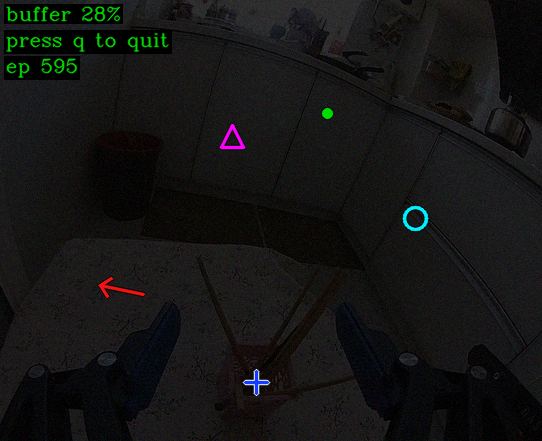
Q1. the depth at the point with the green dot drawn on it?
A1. 1118 millimetres or so.

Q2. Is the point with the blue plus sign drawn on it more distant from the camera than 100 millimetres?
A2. Yes

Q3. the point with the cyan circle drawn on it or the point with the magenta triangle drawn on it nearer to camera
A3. Looks like the point with the cyan circle drawn on it.

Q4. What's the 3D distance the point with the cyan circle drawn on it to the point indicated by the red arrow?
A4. 1011 millimetres or so.

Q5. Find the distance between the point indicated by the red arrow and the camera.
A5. The camera is 381 millimetres from the point indicated by the red arrow.

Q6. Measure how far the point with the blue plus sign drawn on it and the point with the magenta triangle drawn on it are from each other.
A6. That's roughly 1014 millimetres.

